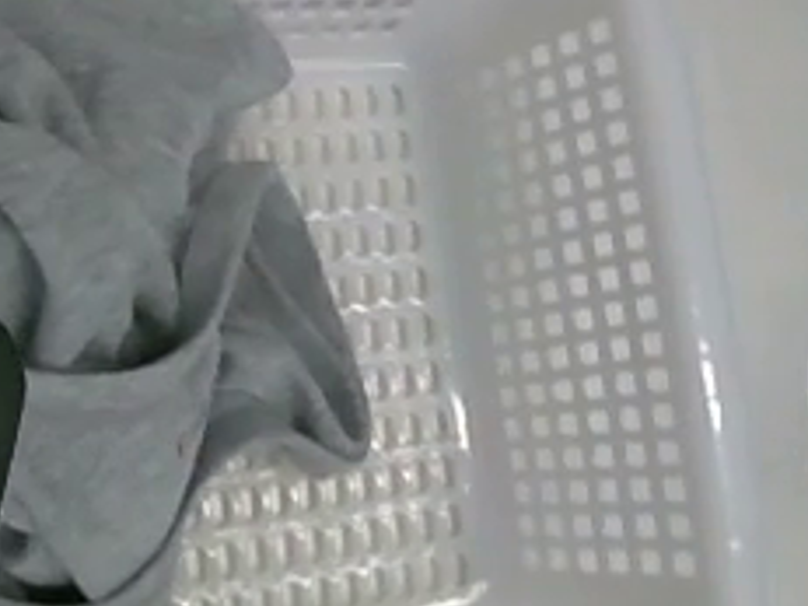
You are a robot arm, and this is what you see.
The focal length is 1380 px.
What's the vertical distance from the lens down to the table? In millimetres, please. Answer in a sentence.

The camera is 439 mm above the table.

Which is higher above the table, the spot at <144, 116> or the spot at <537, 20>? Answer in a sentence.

The one that's higher is the spot at <144, 116>.

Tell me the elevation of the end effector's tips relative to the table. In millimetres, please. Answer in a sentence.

The tool tip's height over the table is 298 mm.

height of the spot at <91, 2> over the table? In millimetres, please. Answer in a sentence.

The spot at <91, 2> is 89 mm above the table.

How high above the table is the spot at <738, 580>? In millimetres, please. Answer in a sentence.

The spot at <738, 580> is 105 mm above the table.

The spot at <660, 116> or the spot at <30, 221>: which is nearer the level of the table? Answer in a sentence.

Of the spot at <660, 116> and the spot at <30, 221>, the spot at <660, 116> is lower.

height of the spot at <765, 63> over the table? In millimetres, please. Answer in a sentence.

Relative to the table, the height of the spot at <765, 63> is 0 mm.

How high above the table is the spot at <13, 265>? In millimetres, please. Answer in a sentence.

Measured up from the table, the spot at <13, 265> is at 126 mm.

